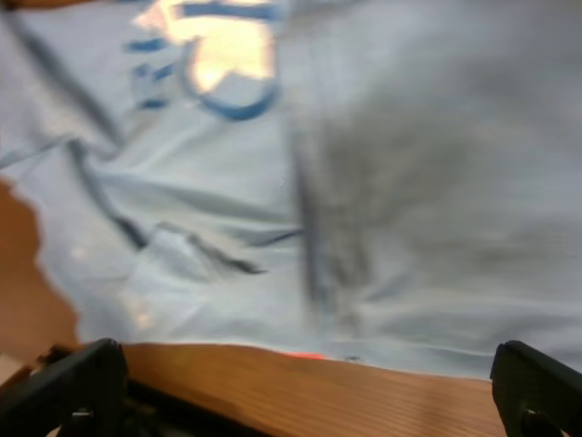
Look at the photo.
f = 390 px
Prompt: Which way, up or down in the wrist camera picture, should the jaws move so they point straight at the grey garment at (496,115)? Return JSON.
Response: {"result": "up"}

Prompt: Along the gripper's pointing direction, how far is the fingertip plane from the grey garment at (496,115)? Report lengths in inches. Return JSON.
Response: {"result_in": 3.9}

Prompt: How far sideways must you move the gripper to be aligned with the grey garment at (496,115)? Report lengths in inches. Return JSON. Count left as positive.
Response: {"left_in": -3.1}

